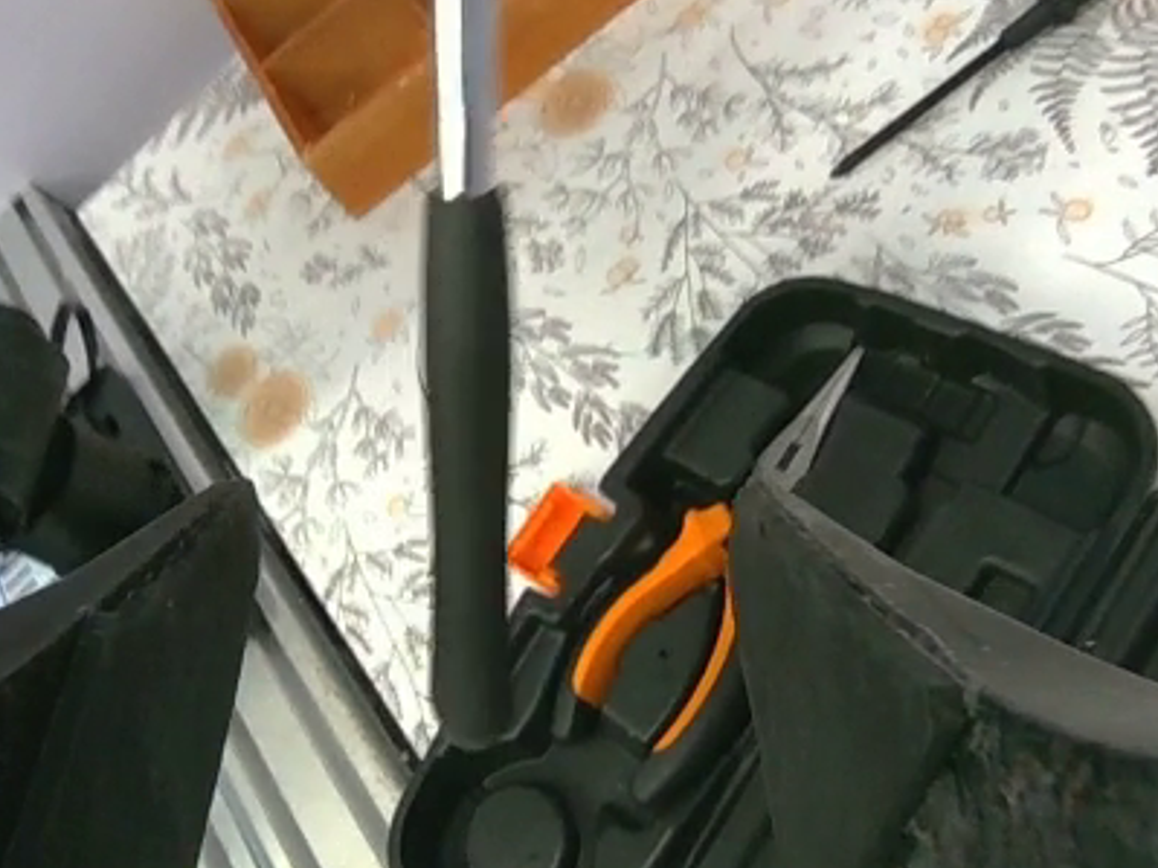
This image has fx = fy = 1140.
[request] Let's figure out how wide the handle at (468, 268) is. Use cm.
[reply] 1.4 centimetres
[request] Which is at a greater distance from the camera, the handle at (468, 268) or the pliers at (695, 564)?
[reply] The pliers
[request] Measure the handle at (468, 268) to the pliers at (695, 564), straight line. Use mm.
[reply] 212 millimetres
